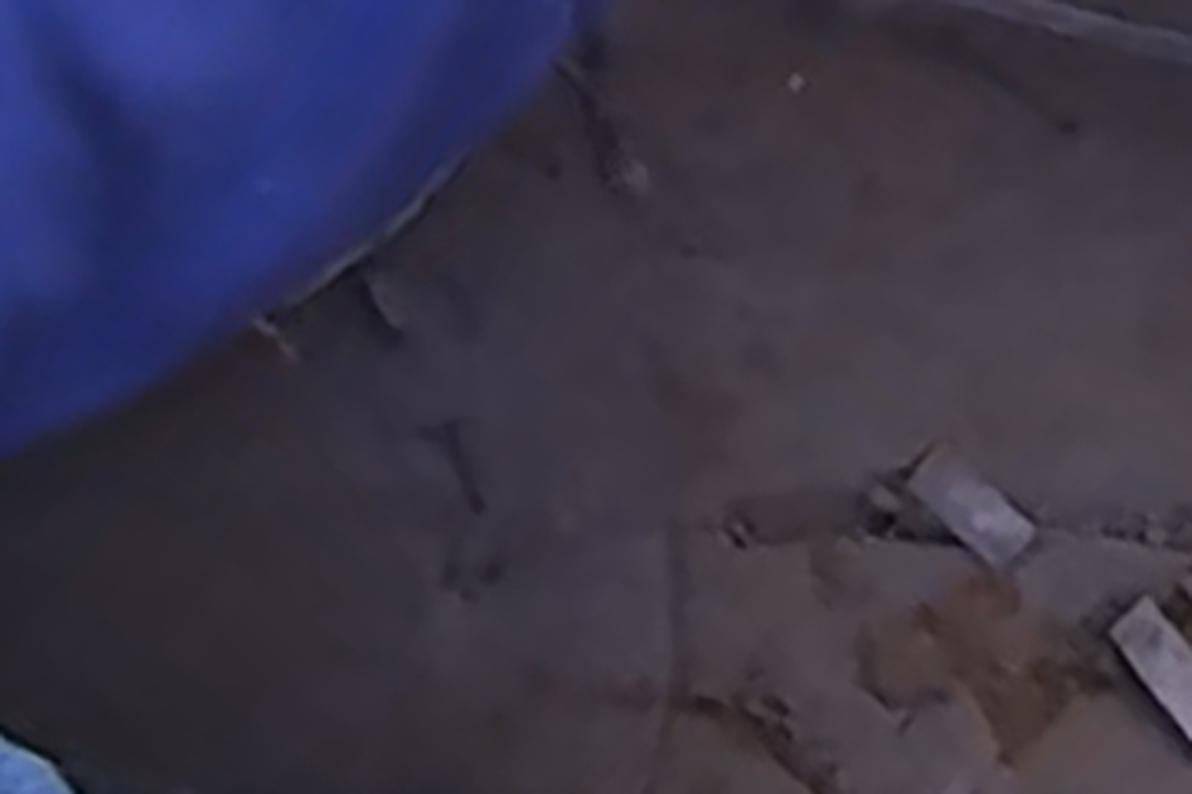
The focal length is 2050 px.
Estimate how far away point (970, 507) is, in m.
0.606
